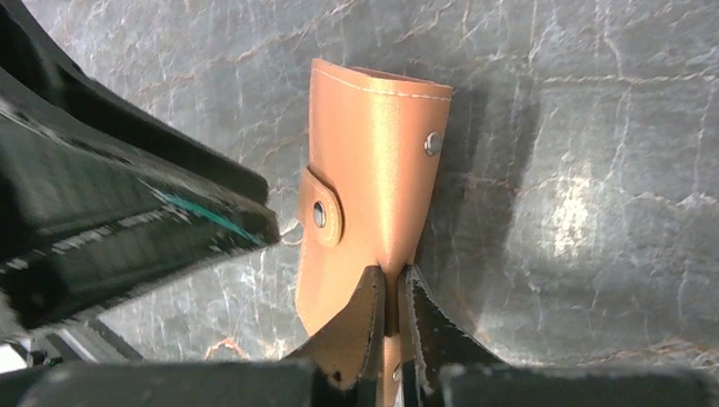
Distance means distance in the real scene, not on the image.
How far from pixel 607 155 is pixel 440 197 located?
0.058m

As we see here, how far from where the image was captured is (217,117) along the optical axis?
0.273 m

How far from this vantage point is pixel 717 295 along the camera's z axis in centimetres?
11.2

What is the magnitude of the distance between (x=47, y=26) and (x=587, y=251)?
524 millimetres

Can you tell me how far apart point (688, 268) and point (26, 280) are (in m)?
0.182

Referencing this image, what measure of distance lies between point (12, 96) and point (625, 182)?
0.163 m

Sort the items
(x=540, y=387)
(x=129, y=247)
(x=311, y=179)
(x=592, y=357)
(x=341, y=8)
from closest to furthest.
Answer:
(x=540, y=387) → (x=592, y=357) → (x=129, y=247) → (x=311, y=179) → (x=341, y=8)

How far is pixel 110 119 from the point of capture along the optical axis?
17.8 centimetres

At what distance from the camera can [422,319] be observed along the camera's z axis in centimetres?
9.7

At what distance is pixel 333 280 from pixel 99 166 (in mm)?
82

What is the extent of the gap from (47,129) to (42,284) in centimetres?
4.7

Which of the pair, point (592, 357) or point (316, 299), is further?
point (316, 299)

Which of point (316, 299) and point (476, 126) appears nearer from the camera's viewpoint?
point (476, 126)

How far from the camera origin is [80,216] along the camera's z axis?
5.88 inches

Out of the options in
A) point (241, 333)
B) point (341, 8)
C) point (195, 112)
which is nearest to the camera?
point (341, 8)

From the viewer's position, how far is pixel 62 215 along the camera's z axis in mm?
147

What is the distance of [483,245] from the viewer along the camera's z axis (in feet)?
0.518

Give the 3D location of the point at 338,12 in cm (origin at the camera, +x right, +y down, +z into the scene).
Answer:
(-0.8, -8.0, 20.6)

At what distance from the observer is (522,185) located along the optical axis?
148 mm

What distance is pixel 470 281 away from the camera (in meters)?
0.161

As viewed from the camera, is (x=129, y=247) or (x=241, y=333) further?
(x=241, y=333)

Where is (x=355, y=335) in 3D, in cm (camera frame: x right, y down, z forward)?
(-0.1, 2.5, 8.9)

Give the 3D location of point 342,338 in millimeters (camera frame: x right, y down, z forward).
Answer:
(-3, 25, 87)
